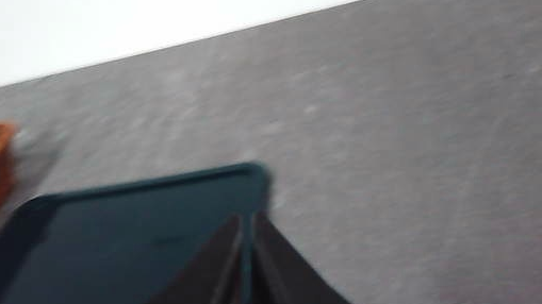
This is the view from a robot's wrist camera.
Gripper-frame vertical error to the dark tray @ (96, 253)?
185 mm down.
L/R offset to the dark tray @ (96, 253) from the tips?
125 mm to the left.
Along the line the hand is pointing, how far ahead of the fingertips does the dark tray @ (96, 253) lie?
233 mm.
